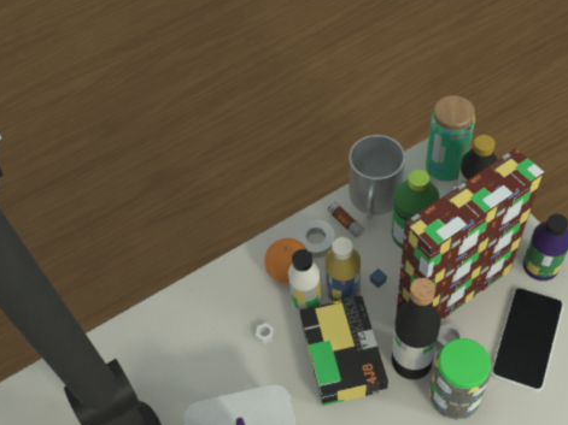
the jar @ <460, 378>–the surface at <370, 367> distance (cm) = 15.1
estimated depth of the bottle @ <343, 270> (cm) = 116.0
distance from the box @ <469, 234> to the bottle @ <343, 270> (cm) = 21.0
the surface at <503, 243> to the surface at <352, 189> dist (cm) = 27.5
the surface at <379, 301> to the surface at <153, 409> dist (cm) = 38.1
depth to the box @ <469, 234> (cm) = 102.7
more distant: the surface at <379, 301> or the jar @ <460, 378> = surface at <379, 301>
